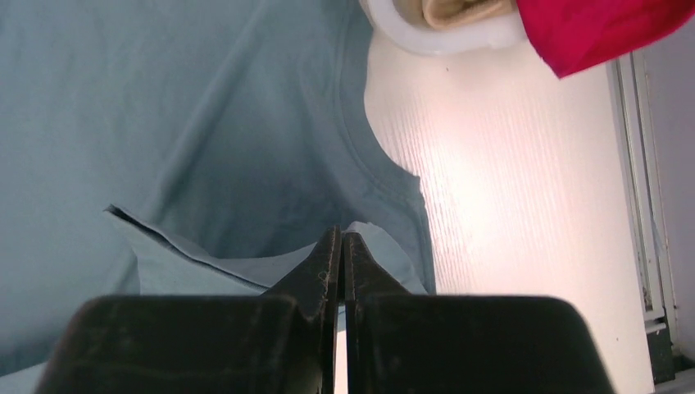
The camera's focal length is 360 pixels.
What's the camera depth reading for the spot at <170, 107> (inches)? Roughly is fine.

12 inches.

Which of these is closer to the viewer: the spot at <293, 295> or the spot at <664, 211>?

The spot at <293, 295>.

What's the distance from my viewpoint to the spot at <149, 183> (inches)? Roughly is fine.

12 inches.

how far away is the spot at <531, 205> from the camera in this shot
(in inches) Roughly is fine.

13 inches.

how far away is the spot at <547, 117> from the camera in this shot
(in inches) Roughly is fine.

13 inches.

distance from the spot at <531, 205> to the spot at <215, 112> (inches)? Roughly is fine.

12 inches.

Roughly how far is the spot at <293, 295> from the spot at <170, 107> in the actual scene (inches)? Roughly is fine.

11 inches.

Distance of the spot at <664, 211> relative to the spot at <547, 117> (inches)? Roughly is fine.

6 inches.

